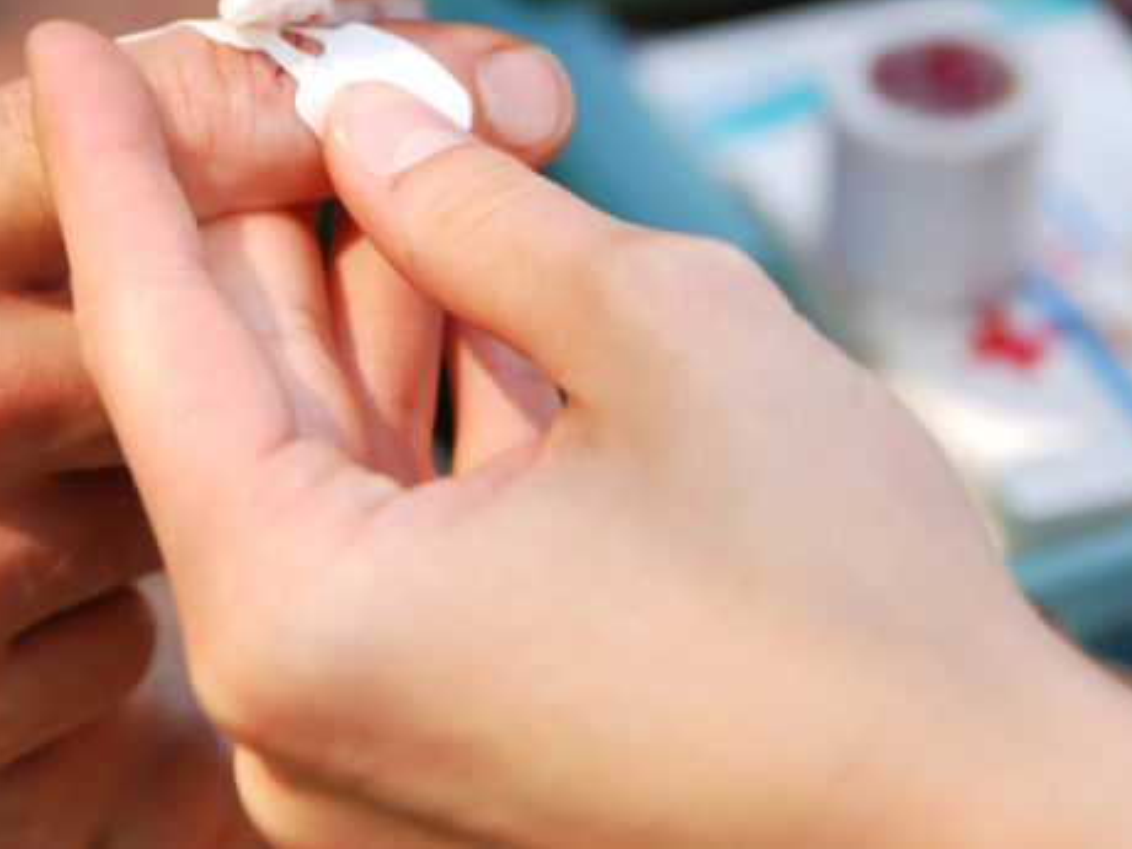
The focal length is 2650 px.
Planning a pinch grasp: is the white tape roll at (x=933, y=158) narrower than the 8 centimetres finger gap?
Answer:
yes
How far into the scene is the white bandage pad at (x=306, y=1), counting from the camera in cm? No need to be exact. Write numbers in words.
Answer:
thirty-five centimetres
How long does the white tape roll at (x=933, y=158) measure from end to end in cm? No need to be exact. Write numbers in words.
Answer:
six centimetres
